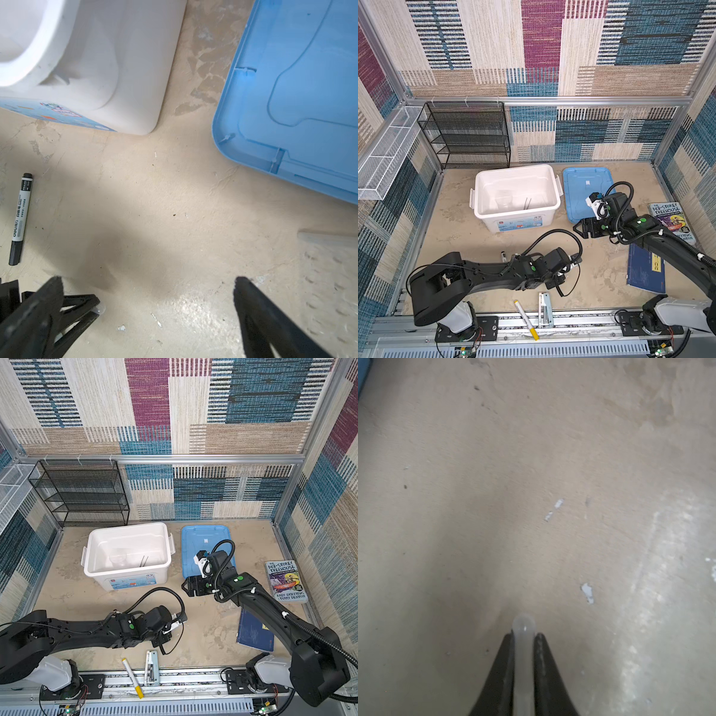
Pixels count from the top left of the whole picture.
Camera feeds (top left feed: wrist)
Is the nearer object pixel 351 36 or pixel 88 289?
pixel 351 36

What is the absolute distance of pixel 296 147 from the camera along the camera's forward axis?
0.676ft

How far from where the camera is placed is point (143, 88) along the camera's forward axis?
0.199 meters

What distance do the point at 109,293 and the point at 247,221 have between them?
0.617 ft

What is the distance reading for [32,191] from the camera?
315mm

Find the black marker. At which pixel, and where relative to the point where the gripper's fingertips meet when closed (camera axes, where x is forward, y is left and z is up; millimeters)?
(21, 217), offset (208, 247, -11)

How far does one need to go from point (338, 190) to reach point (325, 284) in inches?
2.98

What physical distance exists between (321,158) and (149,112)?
16.8 centimetres

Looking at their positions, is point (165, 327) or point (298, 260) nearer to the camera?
point (298, 260)

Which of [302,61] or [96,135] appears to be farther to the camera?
[96,135]

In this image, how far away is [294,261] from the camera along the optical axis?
0.659 feet

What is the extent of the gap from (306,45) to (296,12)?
0.120ft

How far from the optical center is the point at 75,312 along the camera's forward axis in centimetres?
19.4

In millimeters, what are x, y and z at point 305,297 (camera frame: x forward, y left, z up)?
(195, -107, -97)

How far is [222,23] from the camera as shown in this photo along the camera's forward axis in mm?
249

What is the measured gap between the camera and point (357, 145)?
7.62 inches

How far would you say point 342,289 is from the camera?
18.9cm

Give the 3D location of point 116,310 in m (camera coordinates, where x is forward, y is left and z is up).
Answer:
(0.245, 0.079, -0.154)
